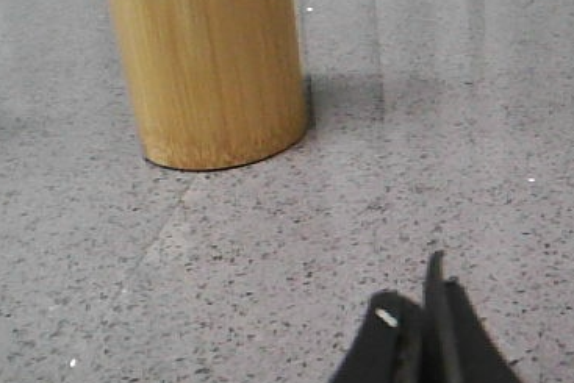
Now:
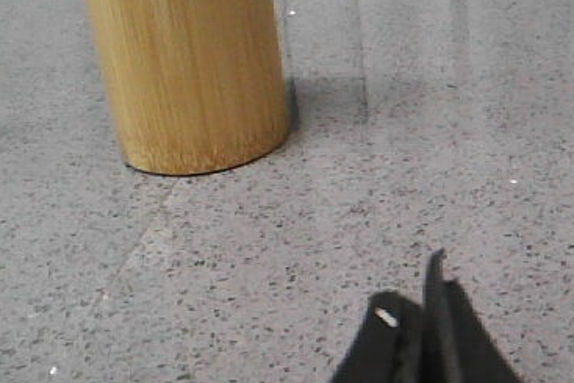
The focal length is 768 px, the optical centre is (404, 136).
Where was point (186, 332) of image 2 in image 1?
[205, 326]
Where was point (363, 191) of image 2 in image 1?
[380, 188]
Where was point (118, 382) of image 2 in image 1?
[136, 375]
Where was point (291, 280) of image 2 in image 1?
[309, 276]
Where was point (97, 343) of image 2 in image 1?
[116, 336]
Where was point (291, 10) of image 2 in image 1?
[309, 6]
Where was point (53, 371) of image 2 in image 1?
[73, 363]
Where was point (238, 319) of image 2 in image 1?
[256, 314]
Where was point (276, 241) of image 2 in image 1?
[293, 237]
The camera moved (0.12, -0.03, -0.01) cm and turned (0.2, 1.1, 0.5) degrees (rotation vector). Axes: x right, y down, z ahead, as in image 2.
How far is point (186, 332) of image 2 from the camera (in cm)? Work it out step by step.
Same point in image 1: (205, 326)
Lens distortion: small
Corrected for the turn = (205, 326) rotated by (-0.2, -1.1, -0.5) degrees = (191, 332)
Disparity in x = 191 − 186 = 5 px, too small to triangulate
Estimated depth ≈ 24.8 cm
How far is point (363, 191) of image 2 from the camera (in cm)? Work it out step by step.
Same point in image 1: (380, 188)
Lens distortion: small
Corrected for the turn = (380, 188) rotated by (-0.2, -1.1, -0.5) degrees = (366, 191)
Disparity in x = 366 − 363 = 3 px, too small to triangulate
Estimated depth ≈ 32.4 cm
